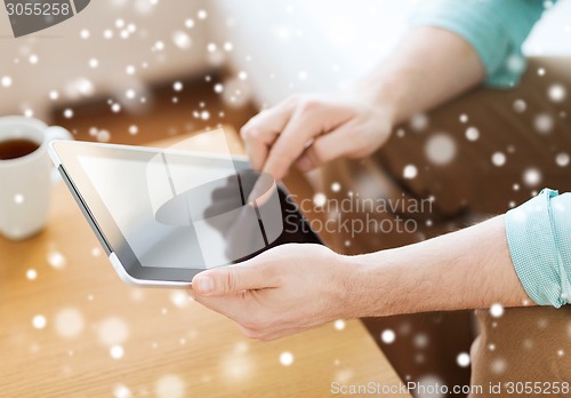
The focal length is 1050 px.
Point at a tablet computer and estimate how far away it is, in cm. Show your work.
Position in the image: (176, 209)
Opposite edges: (66, 184), (318, 237)
Size in pixels = √((318 - 66)² + (237 - 184)²) = 258 px
True size ≈ 21.0 cm
Distance from the camera = focal length × true size / size in pixels = 1050 × 21.0 / 258 = 85.5 cm
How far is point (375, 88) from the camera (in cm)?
102.2
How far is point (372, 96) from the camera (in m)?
1.012
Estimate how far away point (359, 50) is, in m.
1.158
